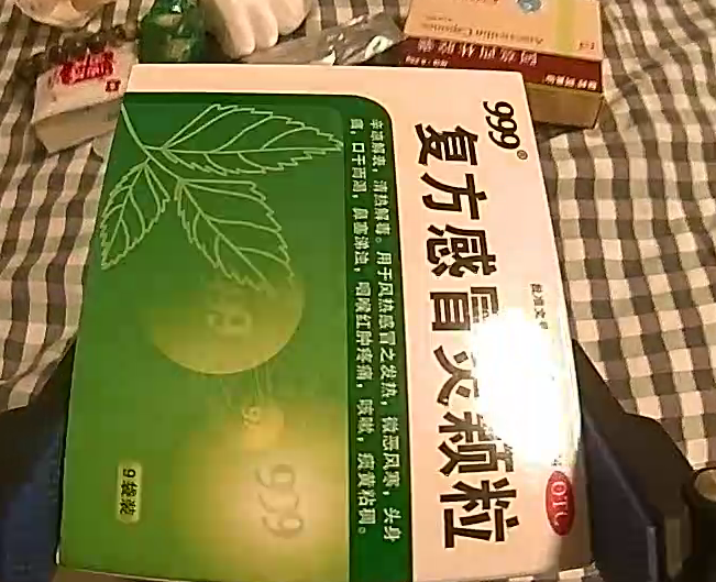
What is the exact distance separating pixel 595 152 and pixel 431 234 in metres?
0.239

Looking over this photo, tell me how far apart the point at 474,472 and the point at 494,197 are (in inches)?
1.81

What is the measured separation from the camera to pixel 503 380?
10.1 centimetres

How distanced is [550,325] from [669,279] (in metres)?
0.213

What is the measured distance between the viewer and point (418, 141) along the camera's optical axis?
0.379ft

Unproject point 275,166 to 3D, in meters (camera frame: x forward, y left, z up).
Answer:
(0.110, 0.014, 0.020)

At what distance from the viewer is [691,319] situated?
275 mm

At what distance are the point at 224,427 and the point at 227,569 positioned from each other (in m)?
0.021

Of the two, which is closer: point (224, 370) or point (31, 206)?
point (224, 370)

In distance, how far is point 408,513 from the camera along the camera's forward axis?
0.092 meters

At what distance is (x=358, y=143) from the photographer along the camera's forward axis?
0.114 m

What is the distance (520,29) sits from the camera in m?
0.325

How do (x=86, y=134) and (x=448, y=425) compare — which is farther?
(x=86, y=134)

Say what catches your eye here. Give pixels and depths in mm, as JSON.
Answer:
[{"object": "green-and-white medicine box", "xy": [320, 320], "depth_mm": 101}]

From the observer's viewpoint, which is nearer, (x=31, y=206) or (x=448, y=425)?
(x=448, y=425)

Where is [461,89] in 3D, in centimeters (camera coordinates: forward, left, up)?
(12.1, -2.0, 3.7)

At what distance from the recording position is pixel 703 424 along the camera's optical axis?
25.1 cm

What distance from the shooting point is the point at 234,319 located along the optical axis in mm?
100
